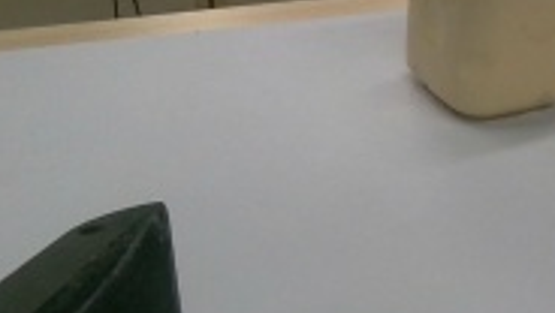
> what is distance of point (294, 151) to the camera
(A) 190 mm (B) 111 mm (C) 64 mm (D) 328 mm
(D)
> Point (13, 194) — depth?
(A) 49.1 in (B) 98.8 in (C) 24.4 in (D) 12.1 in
(D)
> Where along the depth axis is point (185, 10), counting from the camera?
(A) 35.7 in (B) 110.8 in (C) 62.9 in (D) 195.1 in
(C)
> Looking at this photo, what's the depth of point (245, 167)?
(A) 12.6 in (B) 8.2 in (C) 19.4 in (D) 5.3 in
(A)
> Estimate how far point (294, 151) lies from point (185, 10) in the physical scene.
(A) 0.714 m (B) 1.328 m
(B)
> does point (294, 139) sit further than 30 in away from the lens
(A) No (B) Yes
(A)
